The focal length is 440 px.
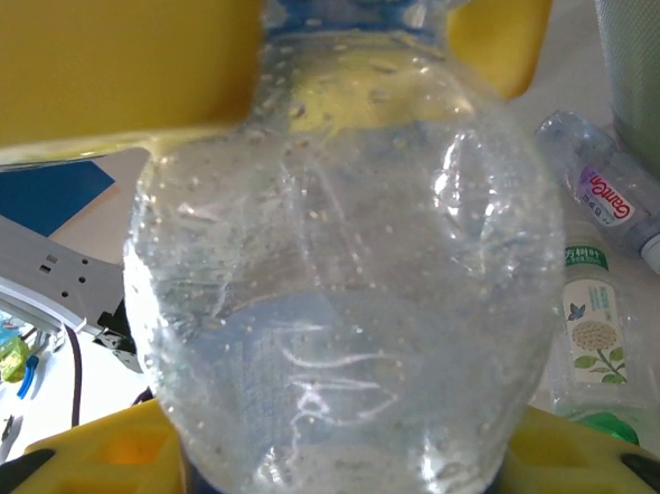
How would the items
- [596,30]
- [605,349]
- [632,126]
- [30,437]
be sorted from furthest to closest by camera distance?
[30,437] → [596,30] → [632,126] → [605,349]

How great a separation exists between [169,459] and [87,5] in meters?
0.056

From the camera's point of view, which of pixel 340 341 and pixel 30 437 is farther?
pixel 30 437

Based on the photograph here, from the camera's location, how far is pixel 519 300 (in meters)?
0.060

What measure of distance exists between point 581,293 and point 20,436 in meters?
0.719

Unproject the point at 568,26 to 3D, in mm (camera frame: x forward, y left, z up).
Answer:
(562, -309, 286)

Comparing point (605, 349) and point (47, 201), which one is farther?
point (47, 201)

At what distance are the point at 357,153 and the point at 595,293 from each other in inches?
11.72

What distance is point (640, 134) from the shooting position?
36.4 cm

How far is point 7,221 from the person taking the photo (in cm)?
36.5

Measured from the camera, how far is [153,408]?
7.7 centimetres

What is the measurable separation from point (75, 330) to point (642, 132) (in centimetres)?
51.5

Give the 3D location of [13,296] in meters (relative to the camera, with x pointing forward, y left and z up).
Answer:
(0.375, 0.272, -0.043)

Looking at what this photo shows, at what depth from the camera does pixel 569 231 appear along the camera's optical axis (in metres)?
0.353

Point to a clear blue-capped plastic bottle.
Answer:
[332,259]

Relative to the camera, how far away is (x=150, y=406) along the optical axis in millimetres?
78

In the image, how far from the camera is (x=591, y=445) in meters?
0.066

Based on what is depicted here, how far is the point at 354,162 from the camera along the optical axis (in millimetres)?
56
